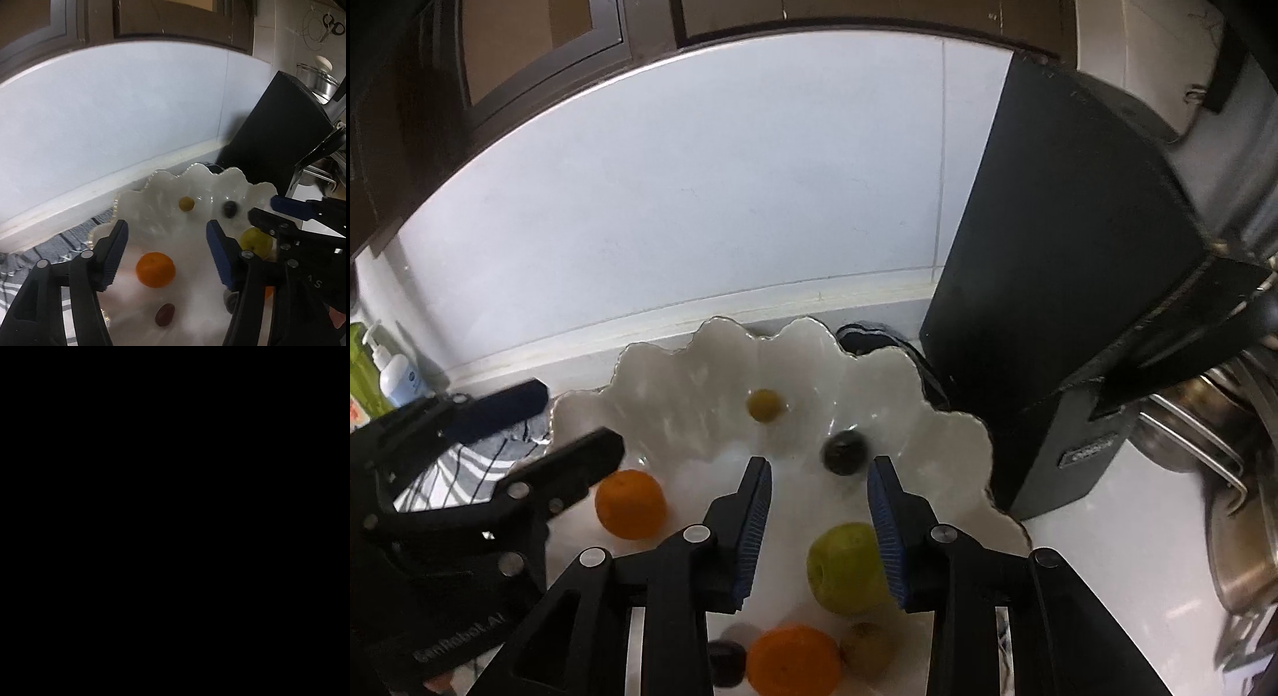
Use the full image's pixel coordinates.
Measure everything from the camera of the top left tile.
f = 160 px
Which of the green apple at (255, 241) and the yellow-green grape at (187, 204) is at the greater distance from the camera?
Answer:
the yellow-green grape
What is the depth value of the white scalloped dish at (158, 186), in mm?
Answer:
231 mm
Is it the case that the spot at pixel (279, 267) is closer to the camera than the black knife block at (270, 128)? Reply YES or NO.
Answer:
YES
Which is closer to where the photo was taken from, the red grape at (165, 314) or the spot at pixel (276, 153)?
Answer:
the red grape at (165, 314)
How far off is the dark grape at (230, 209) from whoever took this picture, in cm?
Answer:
23.4 cm
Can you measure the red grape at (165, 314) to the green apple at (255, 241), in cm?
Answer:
14.2 cm
